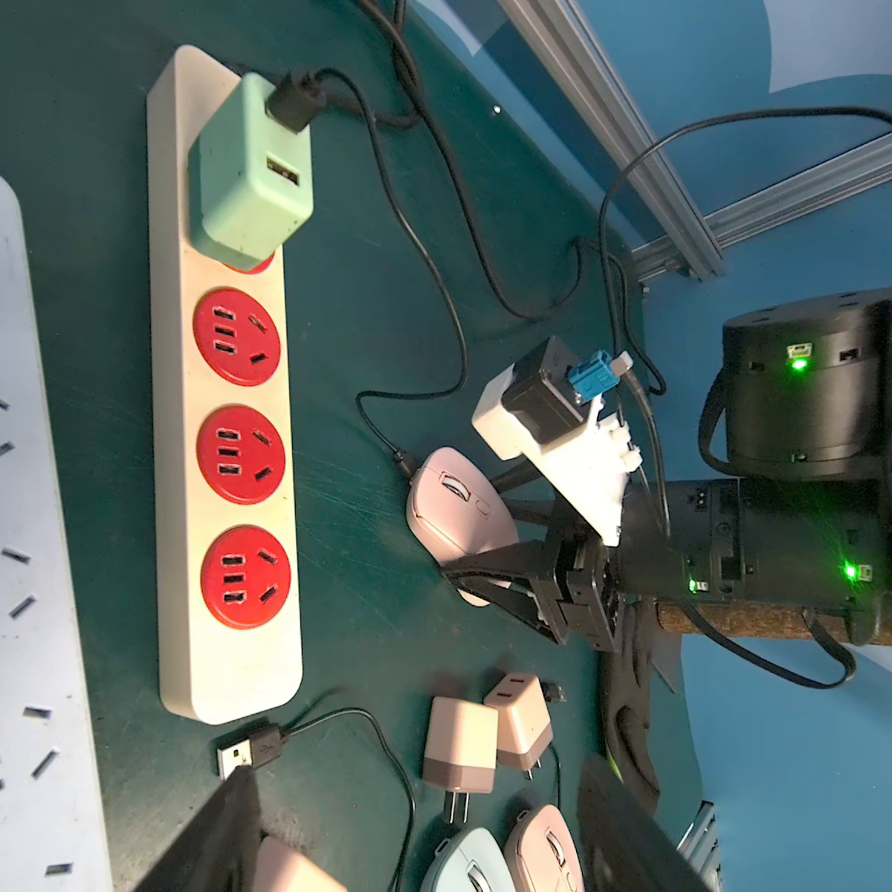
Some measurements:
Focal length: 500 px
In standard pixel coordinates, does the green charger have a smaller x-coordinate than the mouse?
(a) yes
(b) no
a
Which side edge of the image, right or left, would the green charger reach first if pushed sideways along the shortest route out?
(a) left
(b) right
a
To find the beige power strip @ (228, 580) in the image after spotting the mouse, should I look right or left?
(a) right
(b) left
b
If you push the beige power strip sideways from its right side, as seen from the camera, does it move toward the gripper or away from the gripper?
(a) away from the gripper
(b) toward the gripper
a
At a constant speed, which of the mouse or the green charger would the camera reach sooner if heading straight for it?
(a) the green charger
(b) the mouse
a
